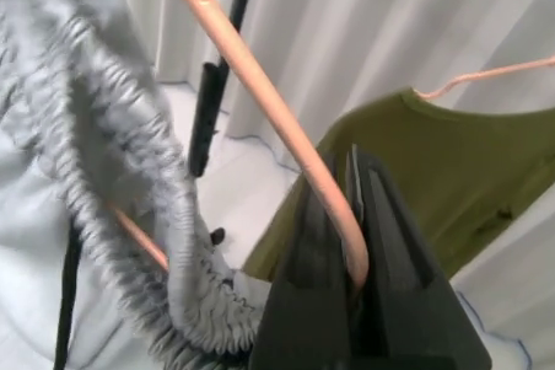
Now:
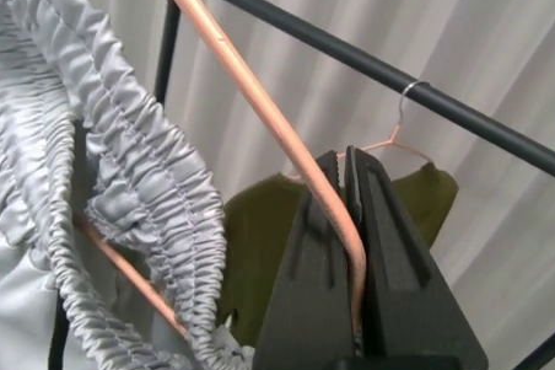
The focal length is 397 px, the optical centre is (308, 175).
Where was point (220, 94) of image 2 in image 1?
out of view
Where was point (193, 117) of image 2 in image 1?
[263, 19]
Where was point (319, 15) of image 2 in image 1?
out of view
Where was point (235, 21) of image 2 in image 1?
out of view
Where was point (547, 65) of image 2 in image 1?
out of view
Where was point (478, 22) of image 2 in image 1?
out of view
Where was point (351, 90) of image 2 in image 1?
out of view
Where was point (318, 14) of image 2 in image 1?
out of view
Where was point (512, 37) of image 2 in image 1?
out of view
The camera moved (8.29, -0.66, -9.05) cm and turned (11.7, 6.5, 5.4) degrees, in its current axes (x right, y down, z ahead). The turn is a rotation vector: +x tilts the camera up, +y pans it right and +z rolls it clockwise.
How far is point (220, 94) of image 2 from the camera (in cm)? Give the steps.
In image 1: out of view, so can't triangulate
Estimated depth ≈ 134.8 cm
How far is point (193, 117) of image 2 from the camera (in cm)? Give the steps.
In image 1: (263, 19)
Lens distortion: small
Corrected for the turn = (263, 19) rotated by (-11.7, -6.5, -5.4) degrees = (210, 111)
Disparity in x = 210 − 193 = 17 px
Pixels from centre = 210 − 308 = -98 px
Depth = (focal length × move right − pixels from centre × move ahead) ÷ disparity = (397 × 8.29 − (-98) × (-9.05)) ÷ 17 = (3291.13 − 886.9) ÷ 17 = 2404.23 ÷ 17 = 141.4 cm
